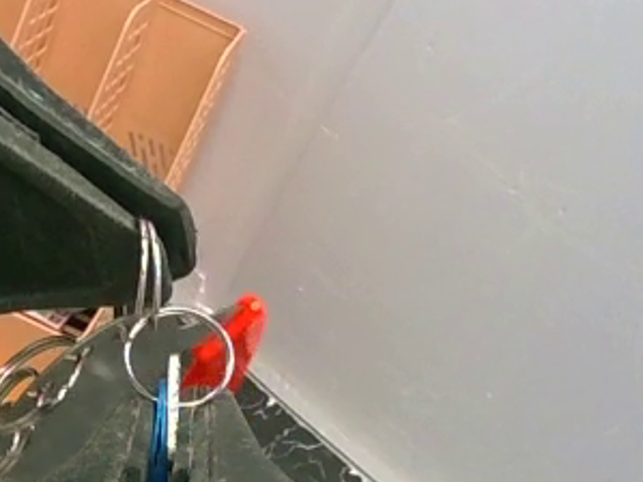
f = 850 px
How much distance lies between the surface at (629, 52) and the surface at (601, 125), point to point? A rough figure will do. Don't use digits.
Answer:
fifty-three millimetres
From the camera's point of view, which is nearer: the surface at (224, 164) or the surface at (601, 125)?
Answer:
the surface at (601, 125)
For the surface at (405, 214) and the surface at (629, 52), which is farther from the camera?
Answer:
the surface at (405, 214)
